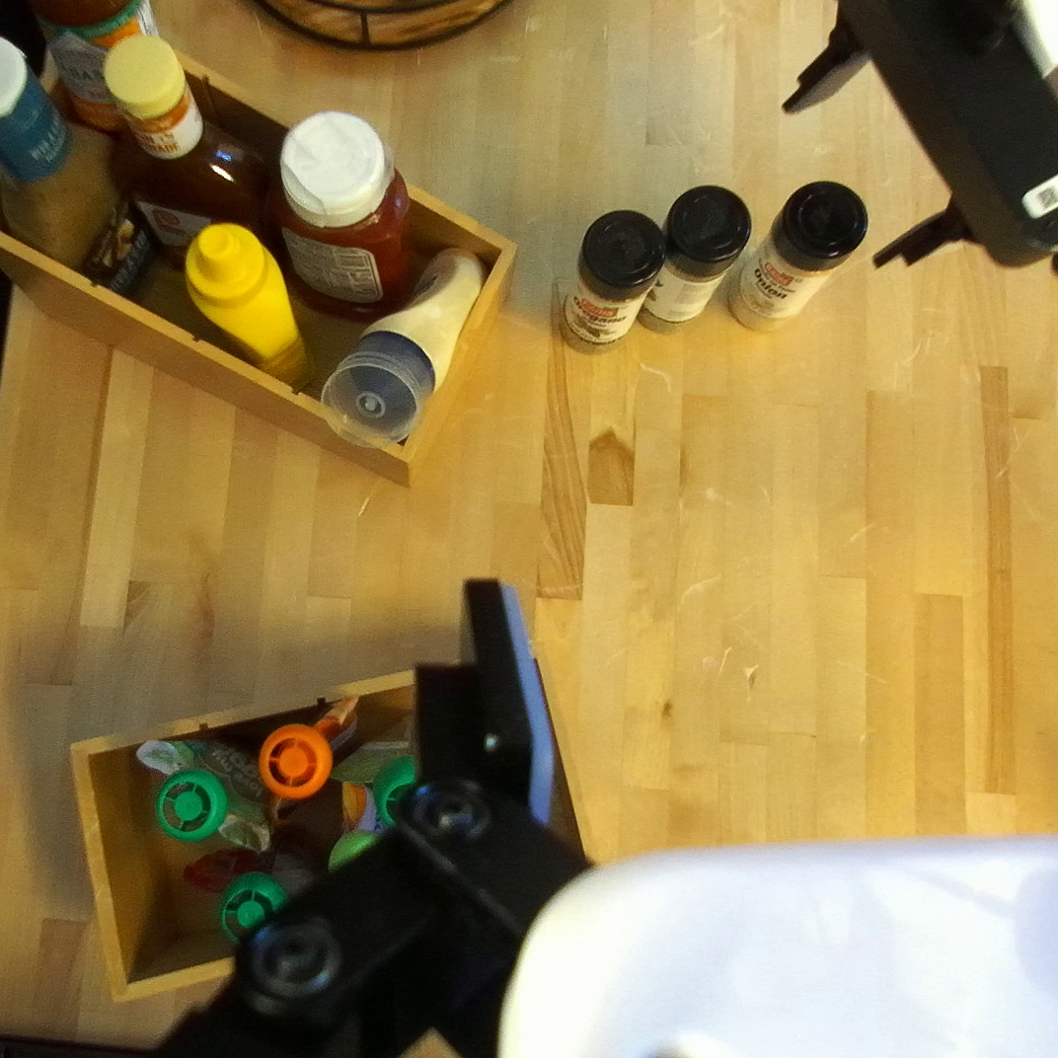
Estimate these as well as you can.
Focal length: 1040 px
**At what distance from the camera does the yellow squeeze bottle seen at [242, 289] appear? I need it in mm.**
About 523 mm

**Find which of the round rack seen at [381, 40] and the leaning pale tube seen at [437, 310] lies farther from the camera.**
The round rack

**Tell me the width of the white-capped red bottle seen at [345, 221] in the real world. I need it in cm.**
About 6.8 cm

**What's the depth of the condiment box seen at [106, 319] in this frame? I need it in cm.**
About 60.7 cm

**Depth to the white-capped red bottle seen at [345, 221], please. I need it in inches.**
About 20.6 in

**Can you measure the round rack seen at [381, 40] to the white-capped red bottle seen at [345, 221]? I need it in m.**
About 0.228 m

